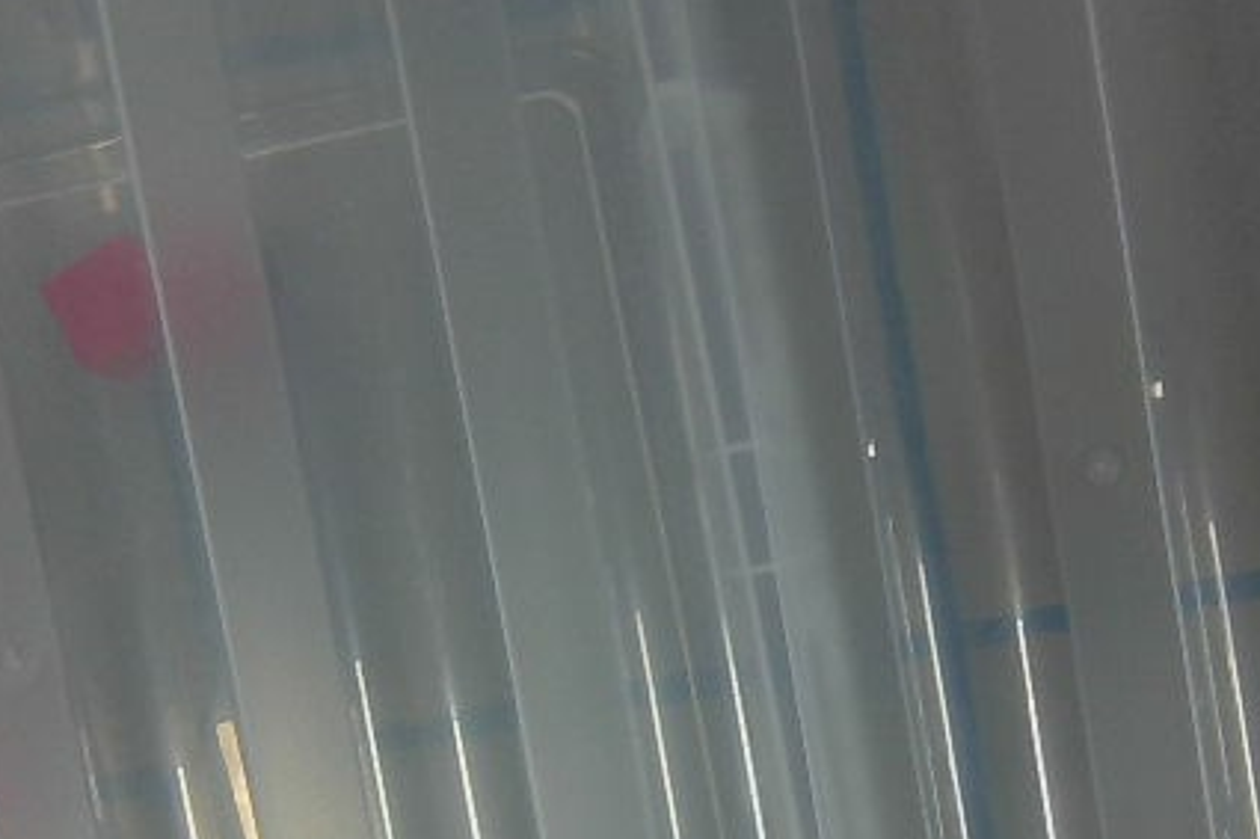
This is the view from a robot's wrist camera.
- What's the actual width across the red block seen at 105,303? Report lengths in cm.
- Best guess: 3.3 cm.
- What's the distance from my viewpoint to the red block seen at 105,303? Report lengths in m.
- Roughly 0.468 m from the viewpoint.
